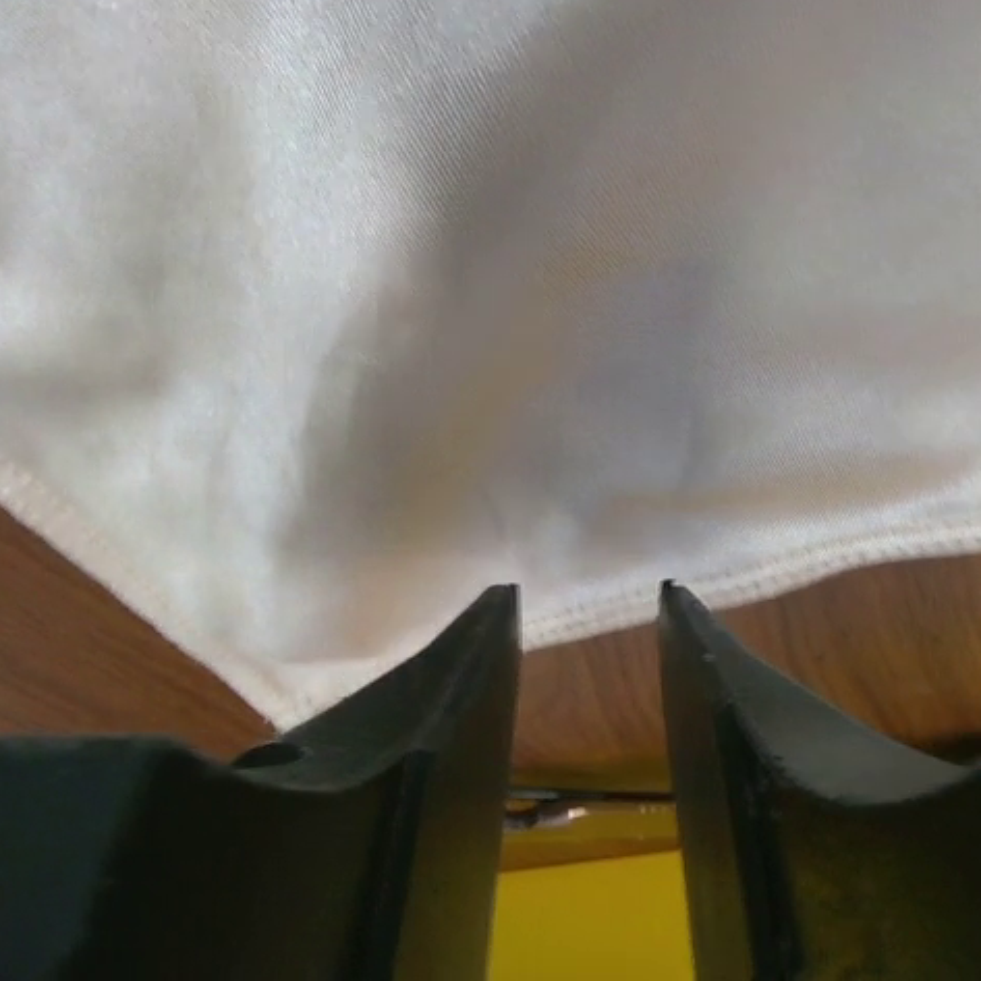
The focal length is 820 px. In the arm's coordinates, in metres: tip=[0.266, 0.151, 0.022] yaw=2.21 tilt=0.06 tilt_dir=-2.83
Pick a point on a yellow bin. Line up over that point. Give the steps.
Yellow bin: pixel (577, 921)
Where the gripper would land: (584, 549)
Offset right in the image ≈ -0.005 m
Offset up in the image ≈ -0.184 m
Image right, in the arm's axes = (cos(yaw), sin(yaw)) = (cos(2.21), sin(2.21)) = (-0.597, 0.803)
Image up, in the arm's axes = (-sin(yaw), cos(yaw)) = (-0.803, -0.597)
Move = offset right × image right + offset up × image up = -0.005 × (-0.597, 0.803) + (-0.184) × (-0.803, -0.597) = (0.151, 0.106) m
Goal = tip + move = (0.266, 0.151) + (0.151, 0.106) = (0.417, 0.257) m
Distance to move = √(0.151² + 0.106²) = 0.184 m
Lined up before moving (within 0.02 m)? 0.184 ≥ 0.02, so no
